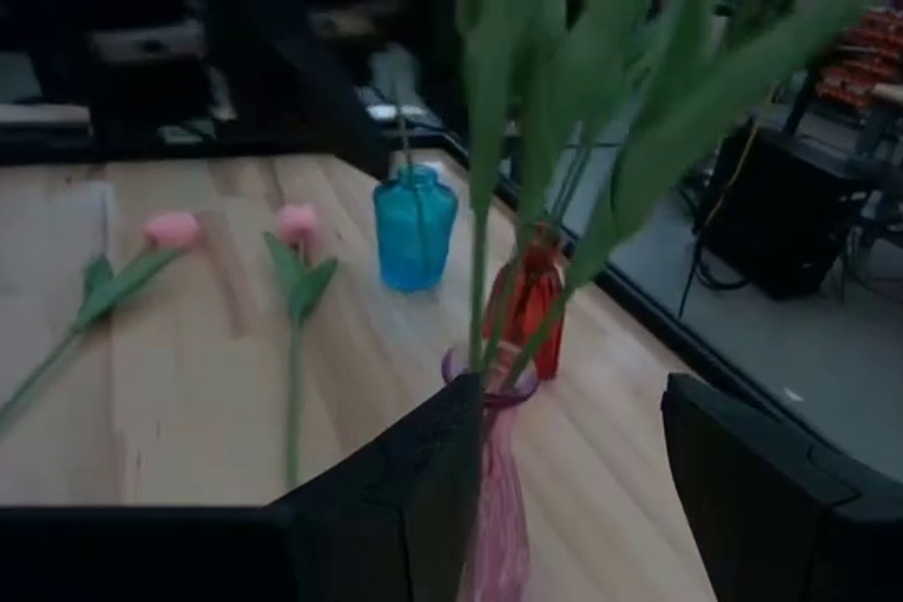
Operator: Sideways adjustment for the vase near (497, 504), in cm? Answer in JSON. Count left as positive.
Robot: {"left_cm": 2.7}
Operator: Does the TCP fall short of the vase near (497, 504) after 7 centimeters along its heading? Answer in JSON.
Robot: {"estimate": true}
